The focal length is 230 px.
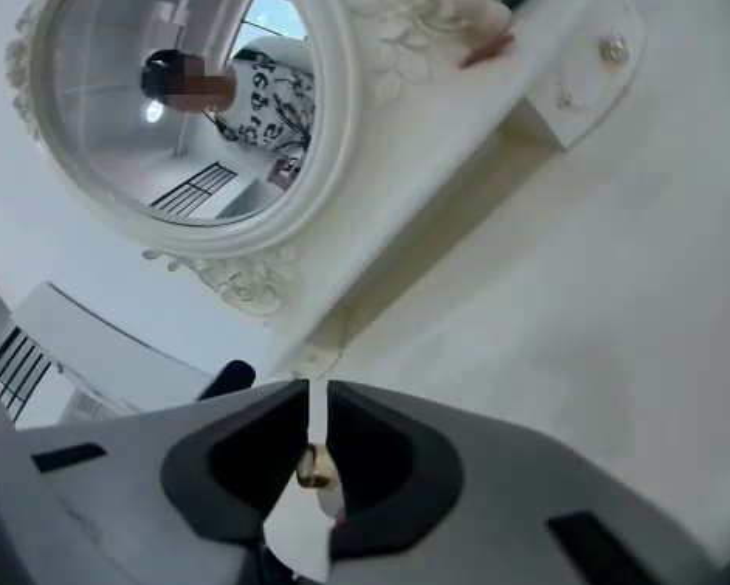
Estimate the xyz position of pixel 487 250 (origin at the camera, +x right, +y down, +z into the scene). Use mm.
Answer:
(118, -37, 217)

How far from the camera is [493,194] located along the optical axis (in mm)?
229

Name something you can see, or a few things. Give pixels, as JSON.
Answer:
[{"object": "gold cap", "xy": [313, 467]}]

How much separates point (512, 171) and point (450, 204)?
84 mm

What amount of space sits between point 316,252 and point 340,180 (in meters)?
0.122

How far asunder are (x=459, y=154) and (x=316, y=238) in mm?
229

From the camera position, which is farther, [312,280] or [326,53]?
[312,280]

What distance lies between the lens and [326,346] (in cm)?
36.4

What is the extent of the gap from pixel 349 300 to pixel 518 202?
265 mm

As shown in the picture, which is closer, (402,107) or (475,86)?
(475,86)

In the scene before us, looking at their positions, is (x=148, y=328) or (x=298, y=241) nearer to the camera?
(x=298, y=241)

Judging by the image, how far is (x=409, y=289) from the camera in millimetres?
294

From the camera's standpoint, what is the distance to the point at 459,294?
0.229m

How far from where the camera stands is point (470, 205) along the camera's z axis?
0.253 metres

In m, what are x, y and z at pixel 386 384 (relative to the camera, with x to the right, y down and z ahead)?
(0.026, 0.104, 0.267)

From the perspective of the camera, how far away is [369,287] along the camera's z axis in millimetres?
366

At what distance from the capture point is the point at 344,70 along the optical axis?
0.177 m

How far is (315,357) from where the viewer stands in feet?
1.212
